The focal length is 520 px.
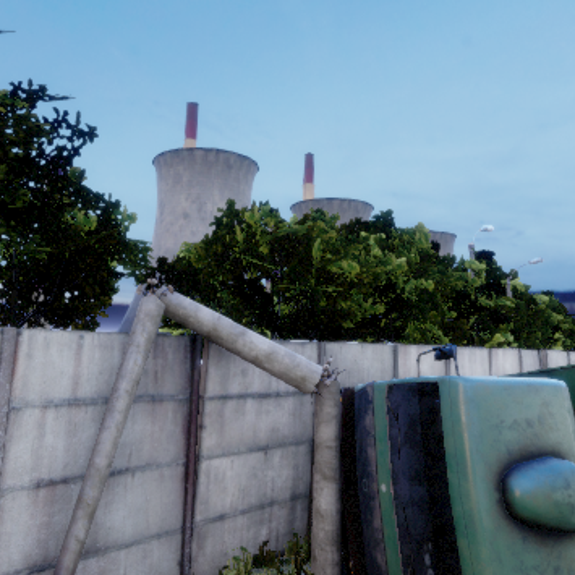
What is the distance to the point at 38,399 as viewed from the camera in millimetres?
6480

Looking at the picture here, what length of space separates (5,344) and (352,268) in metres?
8.99

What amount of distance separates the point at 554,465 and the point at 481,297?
18.2m

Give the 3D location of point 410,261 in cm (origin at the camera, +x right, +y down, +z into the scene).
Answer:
(377, -86, 1645)

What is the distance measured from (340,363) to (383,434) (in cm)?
321

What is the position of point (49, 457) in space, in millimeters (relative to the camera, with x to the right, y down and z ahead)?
(-3029, 2132, 6579)

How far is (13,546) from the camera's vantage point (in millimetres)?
6241

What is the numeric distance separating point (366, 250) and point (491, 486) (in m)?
12.3

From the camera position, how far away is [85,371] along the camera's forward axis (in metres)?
6.96

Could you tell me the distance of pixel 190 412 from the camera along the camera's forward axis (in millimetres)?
8226

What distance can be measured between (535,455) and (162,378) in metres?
5.12

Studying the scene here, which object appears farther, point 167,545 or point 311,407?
point 311,407

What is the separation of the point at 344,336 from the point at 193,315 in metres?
7.36

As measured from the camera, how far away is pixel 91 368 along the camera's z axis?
7029 millimetres

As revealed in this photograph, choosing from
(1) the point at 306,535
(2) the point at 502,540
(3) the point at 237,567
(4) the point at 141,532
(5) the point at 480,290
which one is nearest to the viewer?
(2) the point at 502,540

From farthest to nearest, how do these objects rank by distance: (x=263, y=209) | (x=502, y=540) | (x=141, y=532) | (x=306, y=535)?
1. (x=263, y=209)
2. (x=306, y=535)
3. (x=141, y=532)
4. (x=502, y=540)

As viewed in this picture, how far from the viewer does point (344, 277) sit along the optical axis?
45.3ft

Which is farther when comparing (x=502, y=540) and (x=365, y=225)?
(x=365, y=225)

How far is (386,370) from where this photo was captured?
12.3 m

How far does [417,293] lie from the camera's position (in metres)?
17.2

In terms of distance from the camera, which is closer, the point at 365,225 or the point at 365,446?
the point at 365,446

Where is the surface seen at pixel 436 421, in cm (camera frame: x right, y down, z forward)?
(222, 200, 830)

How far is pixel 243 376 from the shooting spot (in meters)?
8.86
